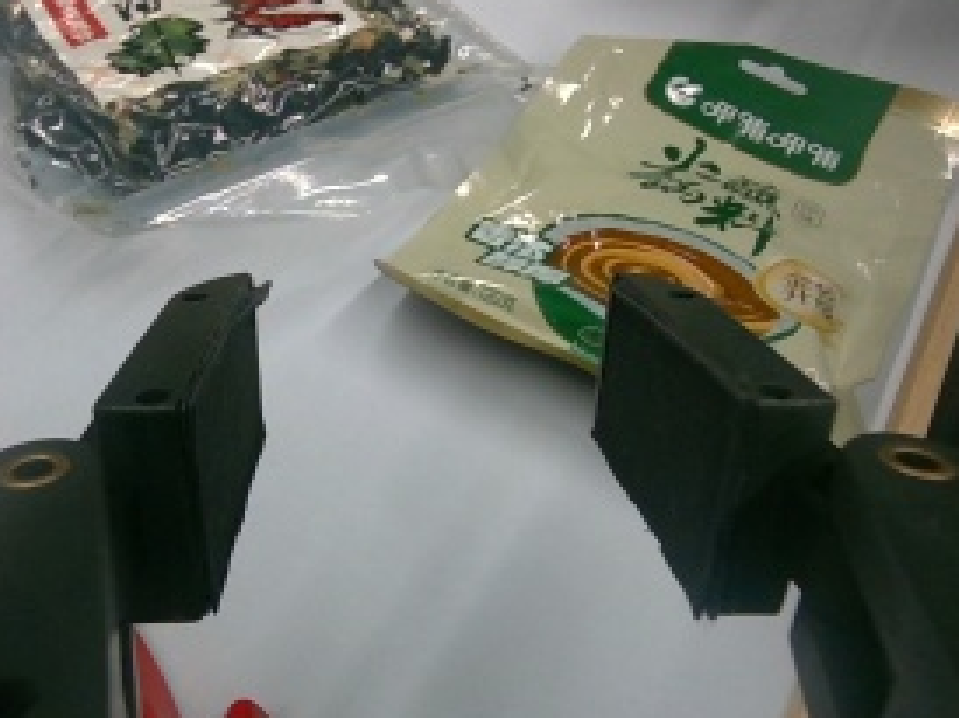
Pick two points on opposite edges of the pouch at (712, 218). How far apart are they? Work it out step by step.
True span ≈ 13.5 cm
Endpoints: (488, 157), (917, 274)
Span in pixels = √((917 - 488)² + (274 - 157)²) = 445 px
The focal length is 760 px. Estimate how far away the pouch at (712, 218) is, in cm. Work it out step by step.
Distance from the camera = focal length × true span / span in pixels = 760 × 13.5 / 445 = 23.1 cm
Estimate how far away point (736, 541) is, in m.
0.083
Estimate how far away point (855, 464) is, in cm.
7.4
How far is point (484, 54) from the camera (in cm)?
27.0
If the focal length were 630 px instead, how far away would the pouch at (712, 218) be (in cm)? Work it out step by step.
Distance from the camera = focal length × true span / span in pixels = 630 × 13.5 / 445 = 19.1 cm
